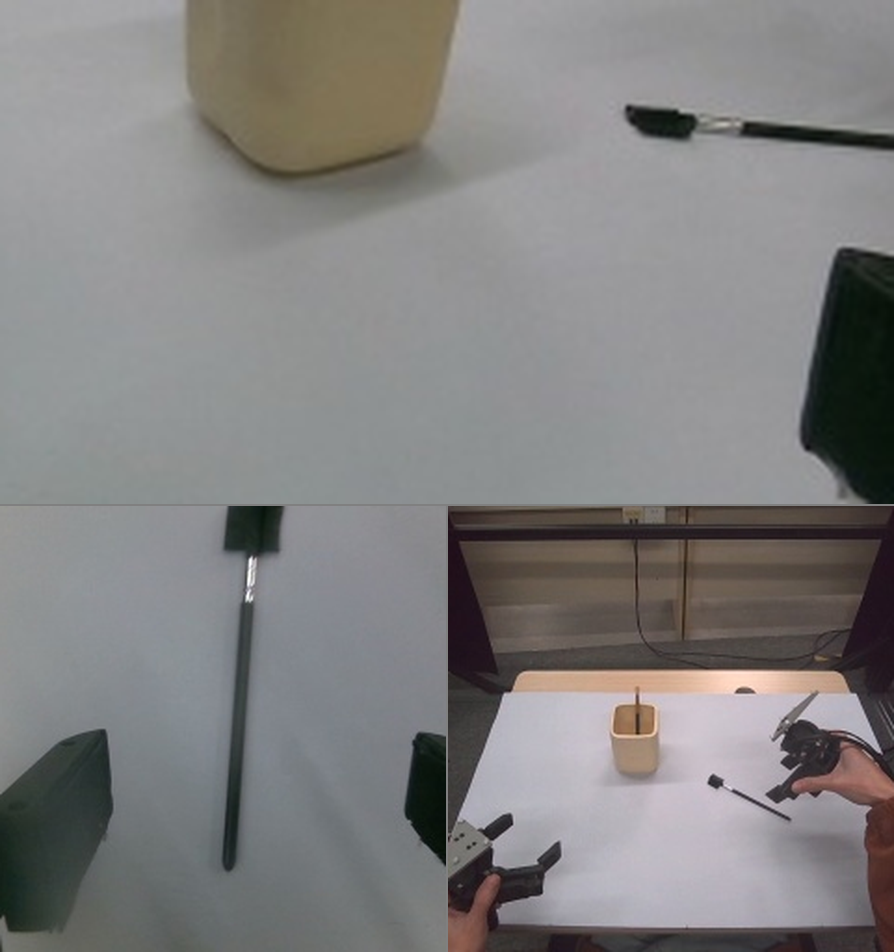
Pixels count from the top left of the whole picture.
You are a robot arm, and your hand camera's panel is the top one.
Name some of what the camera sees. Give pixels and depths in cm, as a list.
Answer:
- thin black brush (806, 131): 41.6 cm

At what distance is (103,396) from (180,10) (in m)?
0.264

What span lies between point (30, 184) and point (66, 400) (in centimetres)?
10.6

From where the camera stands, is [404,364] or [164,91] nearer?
[404,364]

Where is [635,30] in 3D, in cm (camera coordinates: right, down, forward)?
(10.0, -12.1, 50.0)

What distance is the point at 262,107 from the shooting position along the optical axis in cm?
29.9

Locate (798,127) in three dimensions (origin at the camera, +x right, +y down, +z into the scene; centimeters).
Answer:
(15.2, -5.5, 41.6)

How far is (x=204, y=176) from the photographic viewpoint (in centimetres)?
31.0

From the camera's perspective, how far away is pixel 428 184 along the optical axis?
1.094 ft

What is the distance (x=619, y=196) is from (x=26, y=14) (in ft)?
0.937

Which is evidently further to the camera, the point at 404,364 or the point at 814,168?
the point at 814,168

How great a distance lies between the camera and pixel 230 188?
0.306 m

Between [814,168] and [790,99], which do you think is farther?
[790,99]

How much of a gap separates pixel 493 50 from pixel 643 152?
10.3cm

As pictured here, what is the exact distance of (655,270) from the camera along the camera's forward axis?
315 mm

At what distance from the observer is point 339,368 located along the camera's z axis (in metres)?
0.246

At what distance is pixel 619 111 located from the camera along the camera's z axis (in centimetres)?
41.1

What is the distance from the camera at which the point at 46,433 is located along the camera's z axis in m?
0.207
